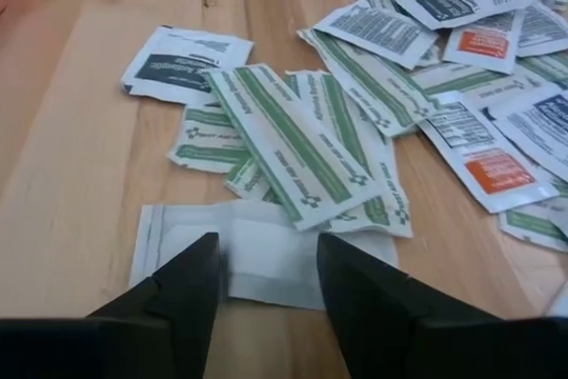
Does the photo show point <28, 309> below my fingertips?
Yes.
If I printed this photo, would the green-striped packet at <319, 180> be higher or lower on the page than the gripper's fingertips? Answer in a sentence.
The green-striped packet at <319, 180> is higher in the photo.
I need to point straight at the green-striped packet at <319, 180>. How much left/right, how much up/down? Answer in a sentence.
You'd go 1.5 centimeters right and 2.2 centimeters up.
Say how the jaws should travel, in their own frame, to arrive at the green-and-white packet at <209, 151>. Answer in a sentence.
Move 2.0 centimeters left, 2.9 centimeters up and 1.8 centimeters forward.
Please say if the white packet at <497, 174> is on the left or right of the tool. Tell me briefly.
Right, that's it.
